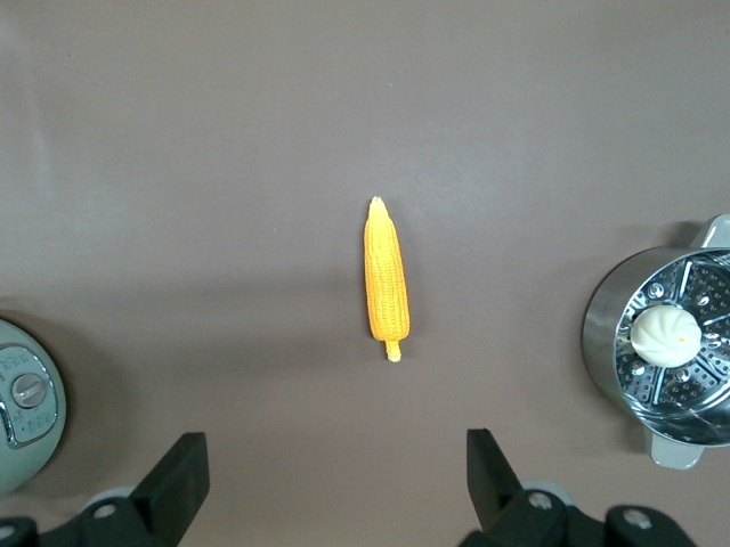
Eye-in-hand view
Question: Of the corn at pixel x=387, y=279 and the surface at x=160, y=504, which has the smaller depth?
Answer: surface at x=160, y=504

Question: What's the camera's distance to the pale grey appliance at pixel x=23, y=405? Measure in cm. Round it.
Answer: 51

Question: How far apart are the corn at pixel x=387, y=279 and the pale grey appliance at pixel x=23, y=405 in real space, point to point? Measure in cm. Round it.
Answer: 45

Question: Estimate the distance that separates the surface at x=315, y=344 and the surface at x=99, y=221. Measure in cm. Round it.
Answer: 33

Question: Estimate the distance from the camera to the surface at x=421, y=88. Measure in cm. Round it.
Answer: 55

